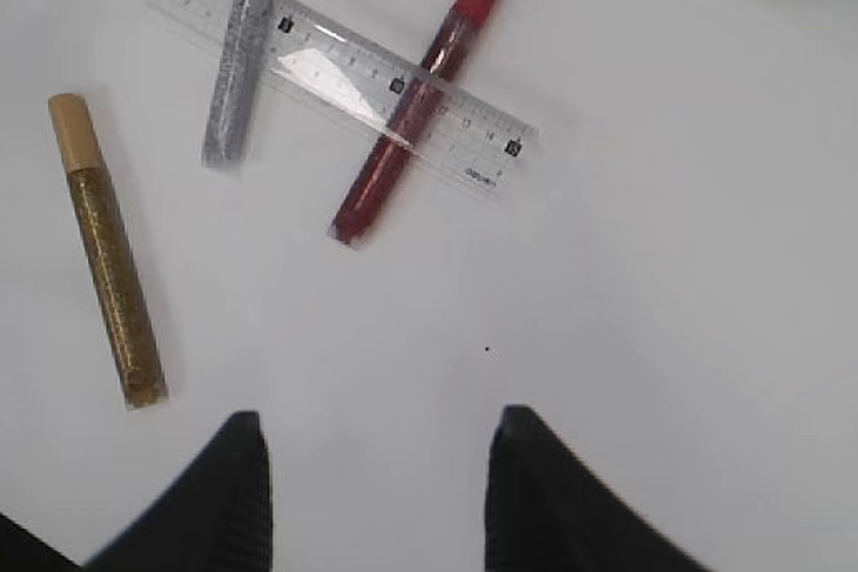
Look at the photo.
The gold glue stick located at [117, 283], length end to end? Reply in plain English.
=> It comes to about 13 cm.
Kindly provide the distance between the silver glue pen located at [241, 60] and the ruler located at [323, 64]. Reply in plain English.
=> ~3 cm
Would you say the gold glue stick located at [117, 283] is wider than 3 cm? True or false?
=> False
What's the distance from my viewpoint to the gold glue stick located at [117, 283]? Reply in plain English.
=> It's 32 cm away.
